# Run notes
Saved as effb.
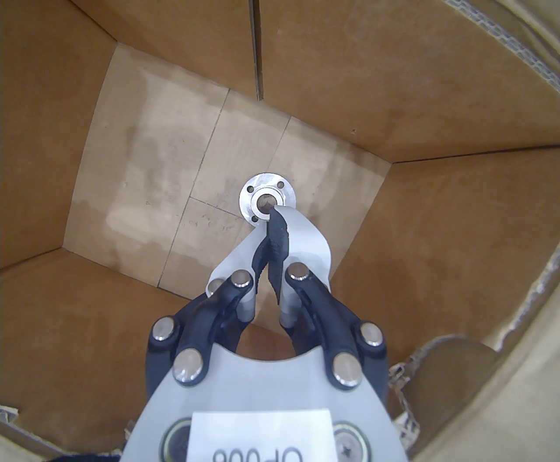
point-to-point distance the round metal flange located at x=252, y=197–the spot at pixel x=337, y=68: 0.127 metres.
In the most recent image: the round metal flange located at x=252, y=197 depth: 0.203 metres.
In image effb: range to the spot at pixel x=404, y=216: 0.156 metres.
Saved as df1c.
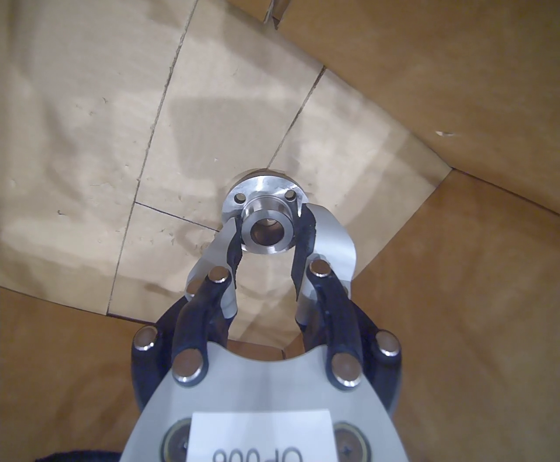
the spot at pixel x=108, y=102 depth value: 0.095 metres.
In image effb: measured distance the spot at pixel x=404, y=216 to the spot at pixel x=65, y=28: 0.285 metres.
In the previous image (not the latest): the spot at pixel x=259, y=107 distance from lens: 0.195 metres.
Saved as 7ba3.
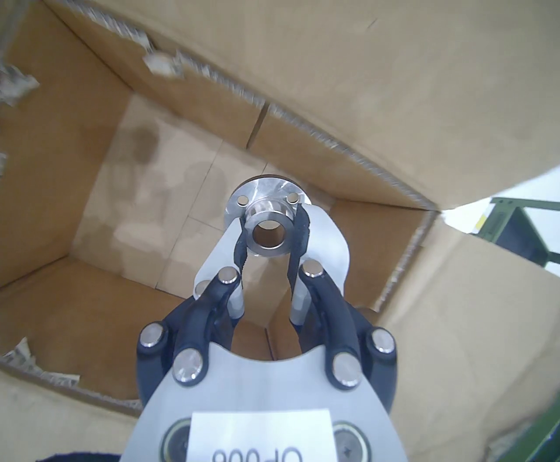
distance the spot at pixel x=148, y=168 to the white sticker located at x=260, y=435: 0.279 metres.
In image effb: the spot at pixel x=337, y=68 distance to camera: 0.101 metres.
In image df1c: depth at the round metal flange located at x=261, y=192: 0.120 metres.
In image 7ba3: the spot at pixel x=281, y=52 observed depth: 0.095 metres.
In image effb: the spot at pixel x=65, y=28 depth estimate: 0.131 metres.
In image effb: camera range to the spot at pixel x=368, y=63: 0.088 metres.
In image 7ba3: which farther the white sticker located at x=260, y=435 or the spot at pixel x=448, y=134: The spot at pixel x=448, y=134.
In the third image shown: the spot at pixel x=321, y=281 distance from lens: 0.082 metres.
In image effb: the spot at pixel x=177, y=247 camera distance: 0.224 metres.
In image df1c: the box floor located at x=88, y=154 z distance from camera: 0.104 metres.
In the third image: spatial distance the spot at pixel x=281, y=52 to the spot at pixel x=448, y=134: 0.095 metres.
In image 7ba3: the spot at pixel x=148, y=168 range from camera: 0.252 metres.
